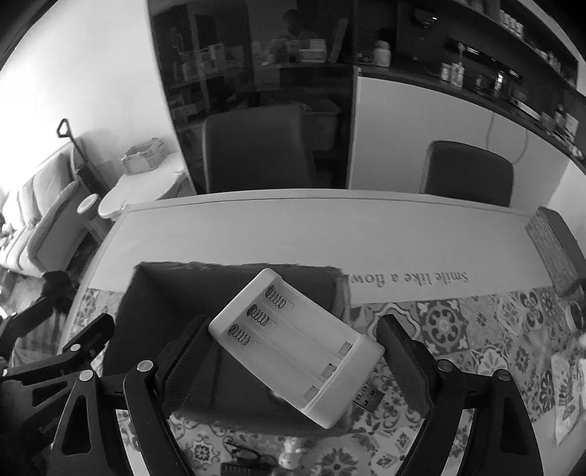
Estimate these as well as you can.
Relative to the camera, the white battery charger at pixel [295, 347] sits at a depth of 0.099 m.
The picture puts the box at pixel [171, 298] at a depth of 0.270 m.
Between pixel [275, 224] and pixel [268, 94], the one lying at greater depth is pixel [268, 94].
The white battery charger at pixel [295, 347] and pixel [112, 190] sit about 1.634 m from each other.
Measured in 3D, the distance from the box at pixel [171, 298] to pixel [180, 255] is 0.185 m.
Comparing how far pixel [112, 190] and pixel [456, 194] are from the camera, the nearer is pixel [456, 194].
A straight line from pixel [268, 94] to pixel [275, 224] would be 0.762 m long.
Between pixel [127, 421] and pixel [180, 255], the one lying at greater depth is pixel [180, 255].
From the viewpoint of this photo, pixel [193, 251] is 0.442 m away.
